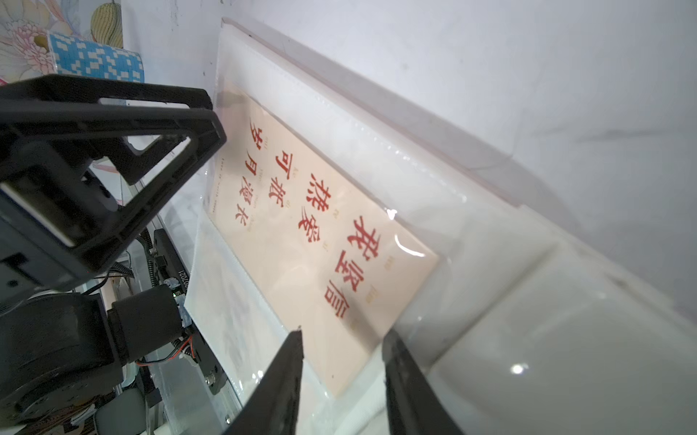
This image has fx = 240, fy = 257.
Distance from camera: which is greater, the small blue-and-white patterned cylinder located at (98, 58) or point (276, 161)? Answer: small blue-and-white patterned cylinder located at (98, 58)
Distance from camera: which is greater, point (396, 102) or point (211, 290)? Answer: point (211, 290)
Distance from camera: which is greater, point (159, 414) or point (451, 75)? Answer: point (159, 414)
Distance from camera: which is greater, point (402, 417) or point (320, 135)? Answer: point (320, 135)
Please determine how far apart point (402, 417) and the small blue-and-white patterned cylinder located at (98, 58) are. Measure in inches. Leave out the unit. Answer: 14
